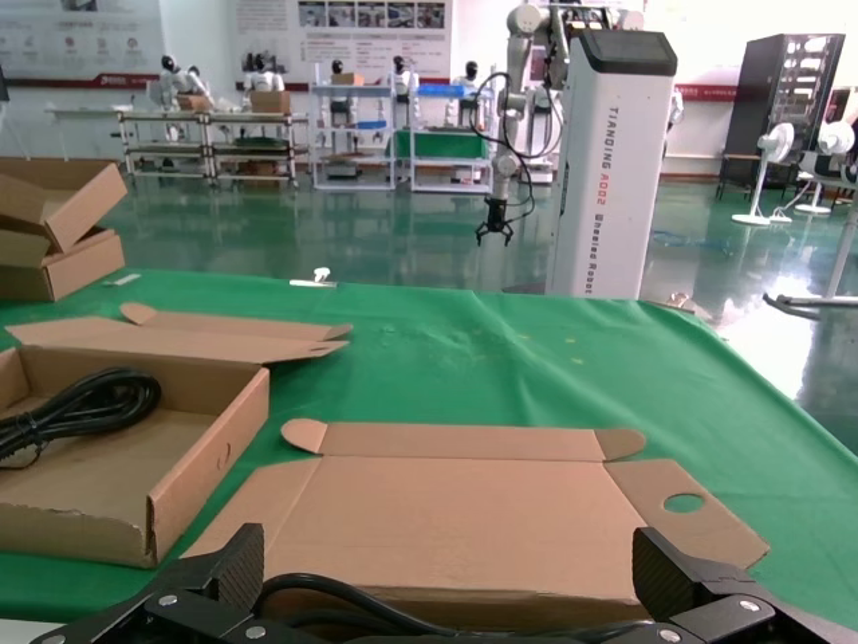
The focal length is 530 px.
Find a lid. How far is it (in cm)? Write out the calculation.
Position in the image: (456, 503)
Opposite edges: (238, 488), (746, 526)
Size in the image = √((746 − 238)² + (526 − 488)²) = 509 px
Real size ≈ 34.4 cm
Depth = focal length × real size / size in the image = 530 × 34.4 / 509 = 35.8 cm
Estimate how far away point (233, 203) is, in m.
4.759
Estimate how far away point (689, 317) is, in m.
0.703
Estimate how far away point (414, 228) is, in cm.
403.2
